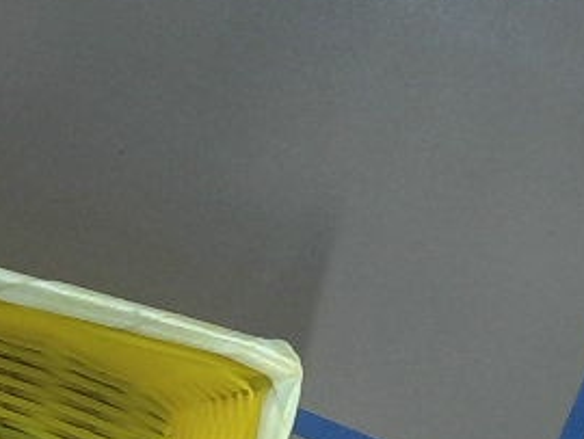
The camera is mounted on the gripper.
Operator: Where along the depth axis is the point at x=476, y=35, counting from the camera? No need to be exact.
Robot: 15 inches
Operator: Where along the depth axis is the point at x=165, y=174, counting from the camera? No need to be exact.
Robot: 15 inches
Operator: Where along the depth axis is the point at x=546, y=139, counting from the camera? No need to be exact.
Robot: 15 inches
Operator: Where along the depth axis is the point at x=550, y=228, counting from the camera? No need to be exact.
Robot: 15 inches
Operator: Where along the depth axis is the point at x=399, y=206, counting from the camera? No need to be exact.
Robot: 15 inches
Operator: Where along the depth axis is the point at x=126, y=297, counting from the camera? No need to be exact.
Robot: 15 inches
